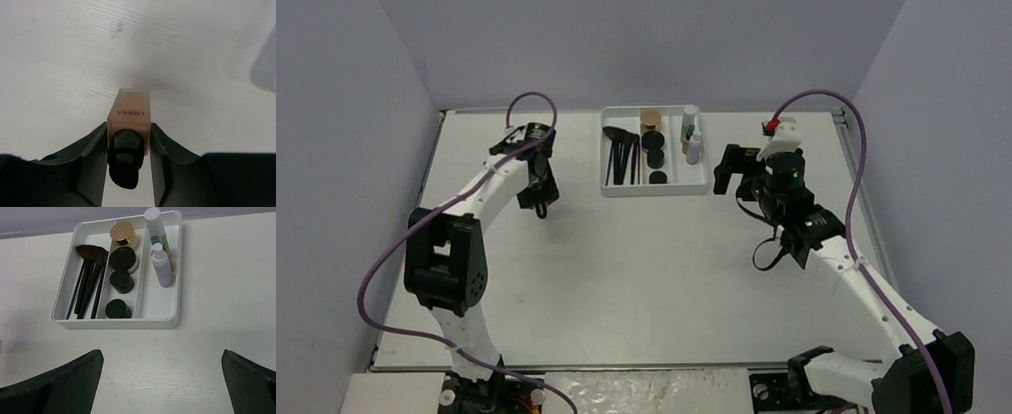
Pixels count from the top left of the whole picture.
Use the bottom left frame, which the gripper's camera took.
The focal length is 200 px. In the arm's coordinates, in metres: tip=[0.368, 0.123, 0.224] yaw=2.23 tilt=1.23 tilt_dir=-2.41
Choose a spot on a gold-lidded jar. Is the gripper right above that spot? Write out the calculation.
Gold-lidded jar: pixel (122, 233)
Spot straight below the gripper: (188, 383)
Error right in the image ≈ -0.126 m
Error up in the image ≈ 0.324 m
Image right, in the arm's axes = (cos(yaw), sin(yaw)) = (cos(2.23), sin(2.23)) = (-0.612, 0.790)
Image up, in the arm's axes = (-sin(yaw), cos(yaw)) = (-0.790, -0.612)
Move = error right * image right + error up * image up = -0.126 * (-0.612, 0.790) + 0.324 * (-0.790, -0.612) = (-0.179, -0.298) m
Goal = tip + move = (0.368, 0.123) + (-0.179, -0.298) = (0.189, -0.175) m
Distance to move = sqrt((-0.179)^2 + (-0.298)^2) = 0.348 m
Lined up (within 0.02 m)? 0.348 >= 0.02, so no
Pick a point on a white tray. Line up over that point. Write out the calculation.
White tray: pixel (117, 323)
Spot straight below the gripper: (188, 383)
Error right in the image ≈ -0.131 m
Error up in the image ≈ 0.114 m
Image right, in the arm's axes = (cos(yaw), sin(yaw)) = (cos(2.23), sin(2.23)) = (-0.612, 0.790)
Image up, in the arm's axes = (-sin(yaw), cos(yaw)) = (-0.790, -0.612)
Move = error right * image right + error up * image up = -0.131 * (-0.612, 0.790) + 0.114 * (-0.790, -0.612) = (-0.010, -0.173) m
Goal = tip + move = (0.368, 0.123) + (-0.010, -0.173) = (0.358, -0.050) m
Distance to move = sqrt((-0.010)^2 + (-0.173)^2) = 0.173 m
Lined up to begin with (within 0.02 m)? 0.173 >= 0.02, so no
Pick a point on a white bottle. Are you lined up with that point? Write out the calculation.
White bottle: pixel (162, 266)
Spot straight below the gripper: (188, 383)
Error right in the image ≈ -0.029 m
Error up in the image ≈ 0.198 m
Image right, in the arm's axes = (cos(yaw), sin(yaw)) = (cos(2.23), sin(2.23)) = (-0.612, 0.790)
Image up, in the arm's axes = (-sin(yaw), cos(yaw)) = (-0.790, -0.612)
Move = error right * image right + error up * image up = -0.029 * (-0.612, 0.790) + 0.198 * (-0.790, -0.612) = (-0.139, -0.144) m
Goal = tip + move = (0.368, 0.123) + (-0.139, -0.144) = (0.229, -0.021) m
Distance to move = sqrt((-0.139)^2 + (-0.144)^2) = 0.200 m
Lined up (within 0.02 m)? 0.200 >= 0.02, so no
